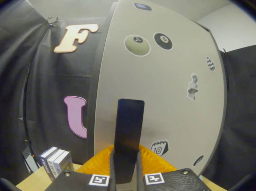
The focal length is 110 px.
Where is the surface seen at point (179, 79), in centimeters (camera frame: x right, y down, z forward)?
(9.6, -3.7, 19.4)

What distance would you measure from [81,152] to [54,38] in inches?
38.89

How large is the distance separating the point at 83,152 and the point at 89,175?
62.7 centimetres

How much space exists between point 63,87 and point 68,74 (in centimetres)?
9.2

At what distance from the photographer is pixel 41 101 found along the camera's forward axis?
0.56 metres

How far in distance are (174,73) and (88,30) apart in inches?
31.64

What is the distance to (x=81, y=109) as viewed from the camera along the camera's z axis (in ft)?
1.88

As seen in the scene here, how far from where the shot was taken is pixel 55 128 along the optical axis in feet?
1.81

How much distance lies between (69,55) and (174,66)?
0.69 meters

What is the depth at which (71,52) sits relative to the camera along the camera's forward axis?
629mm

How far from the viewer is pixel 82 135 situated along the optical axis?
557 mm

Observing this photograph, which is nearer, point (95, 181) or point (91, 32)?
point (95, 181)

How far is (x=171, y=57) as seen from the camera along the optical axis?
19.4 cm

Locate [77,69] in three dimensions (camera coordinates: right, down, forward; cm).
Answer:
(-30.7, -18.7, 61.5)

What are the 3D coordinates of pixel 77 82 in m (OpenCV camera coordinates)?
(-0.295, -0.090, 0.602)

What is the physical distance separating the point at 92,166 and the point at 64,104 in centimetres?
60.0

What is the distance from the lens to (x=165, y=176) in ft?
0.20

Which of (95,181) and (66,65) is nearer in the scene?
(95,181)

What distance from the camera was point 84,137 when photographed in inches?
21.93

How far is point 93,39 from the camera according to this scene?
25.76 inches

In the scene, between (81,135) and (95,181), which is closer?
(95,181)
